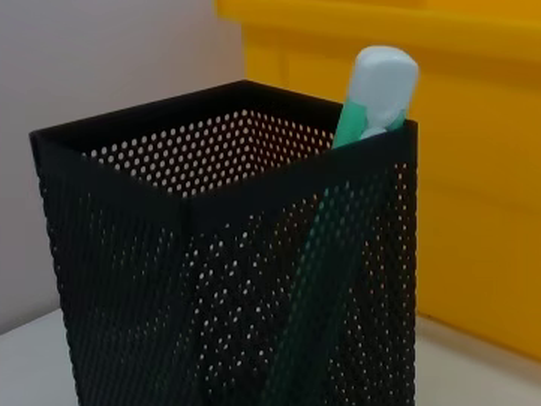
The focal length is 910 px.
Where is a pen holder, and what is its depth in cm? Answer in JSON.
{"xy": [234, 258], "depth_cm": 20.1}
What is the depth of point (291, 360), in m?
0.223
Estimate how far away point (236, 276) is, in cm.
20.3
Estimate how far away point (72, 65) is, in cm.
36.5
